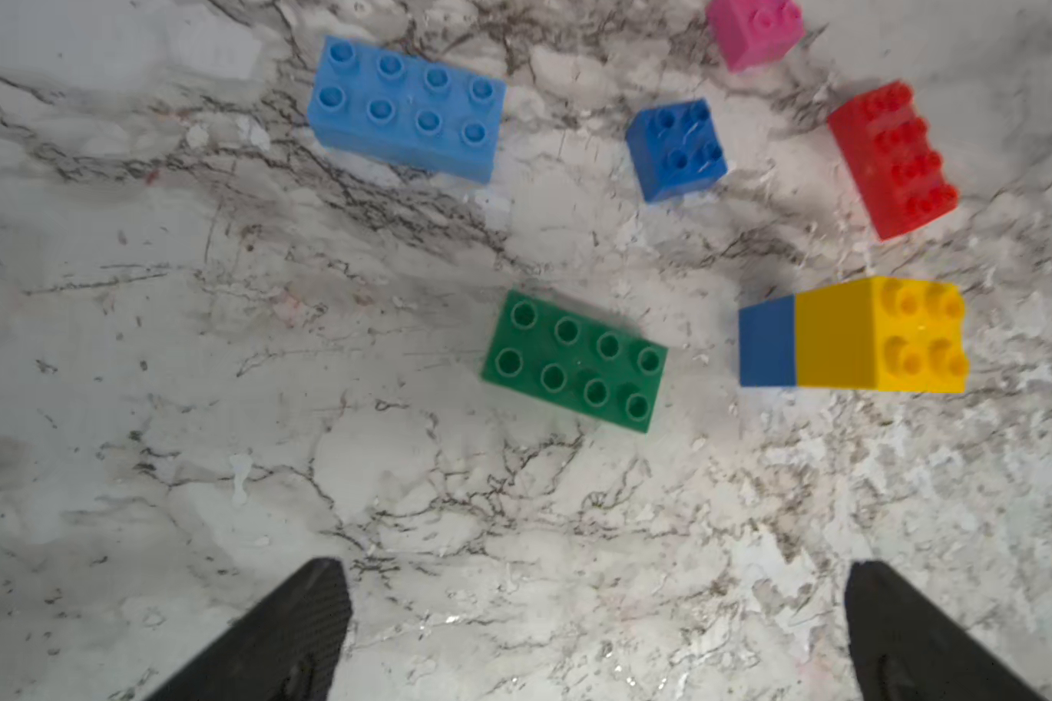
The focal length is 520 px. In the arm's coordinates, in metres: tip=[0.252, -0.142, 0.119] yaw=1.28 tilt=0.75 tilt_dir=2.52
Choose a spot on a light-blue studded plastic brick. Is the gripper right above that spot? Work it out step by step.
Light-blue studded plastic brick: at (396, 108)
Spot straight below the gripper: (507, 499)
Offset right in the image ≈ -0.048 m
Offset up in the image ≈ 0.130 m
Image right, in the arm's axes = (cos(yaw), sin(yaw)) = (cos(1.28), sin(1.28)) = (0.287, 0.958)
Image up, in the arm's axes = (-sin(yaw), cos(yaw)) = (-0.958, 0.287)
Move = offset right × image right + offset up × image up = -0.048 × (0.287, 0.958) + 0.130 × (-0.958, 0.287) = (-0.138, -0.009) m
Goal = tip + move = (0.252, -0.142) + (-0.138, -0.009) = (0.114, -0.151) m
Length of the move = √((-0.138)² + (-0.009)²) = 0.138 m
Lined up (within 0.02 m)? 0.138 ≥ 0.02, so no
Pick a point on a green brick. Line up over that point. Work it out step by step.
Green brick: at (560, 358)
Spot straight below the gripper: (507, 499)
Offset right in the image ≈ 0.015 m
Offset up in the image ≈ 0.048 m
Image right, in the arm's axes = (cos(yaw), sin(yaw)) = (cos(1.28), sin(1.28)) = (0.287, 0.958)
Image up, in the arm's axes = (-sin(yaw), cos(yaw)) = (-0.958, 0.287)
Move = offset right × image right + offset up × image up = 0.015 × (0.287, 0.958) + 0.048 × (-0.958, 0.287) = (-0.042, 0.028) m
Goal = tip + move = (0.252, -0.142) + (-0.042, 0.028) = (0.210, -0.114) m
Length of the move = √((-0.042)² + 0.028²) = 0.050 m
Lined up to begin with (within 0.02 m)? 0.050 ≥ 0.02, so no
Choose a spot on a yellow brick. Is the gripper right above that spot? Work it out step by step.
Yellow brick: at (878, 332)
Spot straight below the gripper: (507, 499)
Offset right in the image ≈ 0.096 m
Offset up in the image ≈ 0.052 m
Image right, in the arm's axes = (cos(yaw), sin(yaw)) = (cos(1.28), sin(1.28)) = (0.287, 0.958)
Image up, in the arm's axes = (-sin(yaw), cos(yaw)) = (-0.958, 0.287)
Move = offset right × image right + offset up × image up = 0.096 × (0.287, 0.958) + 0.052 × (-0.958, 0.287) = (-0.022, 0.107) m
Goal = tip + move = (0.252, -0.142) + (-0.022, 0.107) = (0.230, -0.035) m
Length of the move = √((-0.022)² + 0.107²) = 0.109 m
Lined up (within 0.02 m)? 0.109 ≥ 0.02, so no
